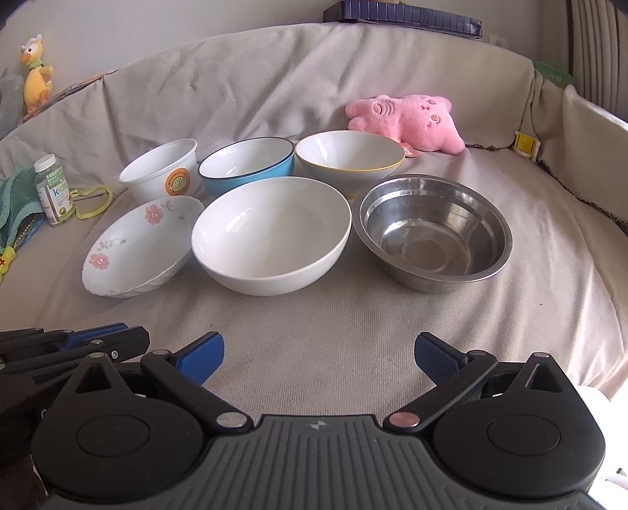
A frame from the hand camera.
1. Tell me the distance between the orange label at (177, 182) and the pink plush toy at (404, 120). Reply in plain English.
About 43.1cm.
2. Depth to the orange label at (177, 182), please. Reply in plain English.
That's 40.3cm.
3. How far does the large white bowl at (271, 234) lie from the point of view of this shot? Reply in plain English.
Roughly 33.0cm.
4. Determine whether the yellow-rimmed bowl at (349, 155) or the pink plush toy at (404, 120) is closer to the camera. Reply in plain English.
The yellow-rimmed bowl is closer.
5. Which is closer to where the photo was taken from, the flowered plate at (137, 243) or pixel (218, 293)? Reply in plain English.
Looks like pixel (218, 293).
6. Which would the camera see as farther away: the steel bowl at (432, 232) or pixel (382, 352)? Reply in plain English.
The steel bowl at (432, 232), it's more distant.
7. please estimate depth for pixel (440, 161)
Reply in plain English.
50.0cm or so.
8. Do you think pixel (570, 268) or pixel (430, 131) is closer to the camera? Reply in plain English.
Should be pixel (570, 268).
